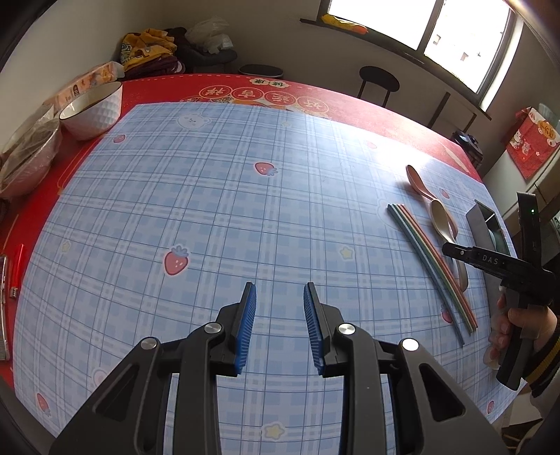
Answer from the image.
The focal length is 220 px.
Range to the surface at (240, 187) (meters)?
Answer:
0.248 meters
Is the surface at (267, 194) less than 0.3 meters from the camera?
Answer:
yes
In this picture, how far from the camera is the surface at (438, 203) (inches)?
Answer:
10.7 inches
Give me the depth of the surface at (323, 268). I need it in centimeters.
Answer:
21.0 centimeters
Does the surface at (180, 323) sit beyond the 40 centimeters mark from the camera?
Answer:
no
